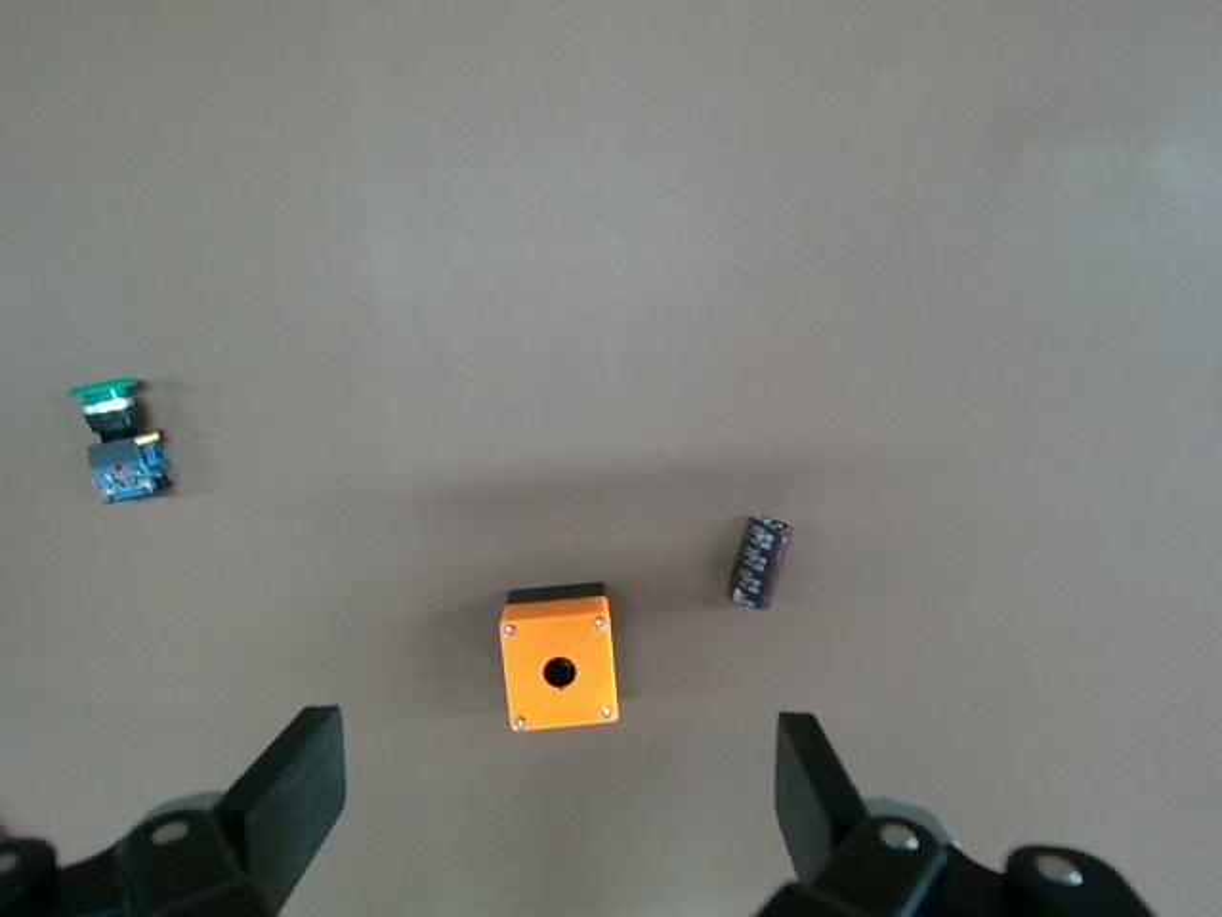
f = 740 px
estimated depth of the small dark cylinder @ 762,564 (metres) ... 0.520
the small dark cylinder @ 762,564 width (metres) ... 0.033
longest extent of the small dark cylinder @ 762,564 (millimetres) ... 66
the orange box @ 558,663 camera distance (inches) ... 19.6
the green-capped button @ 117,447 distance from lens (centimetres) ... 47.9
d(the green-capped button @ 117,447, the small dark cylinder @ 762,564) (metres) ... 0.439
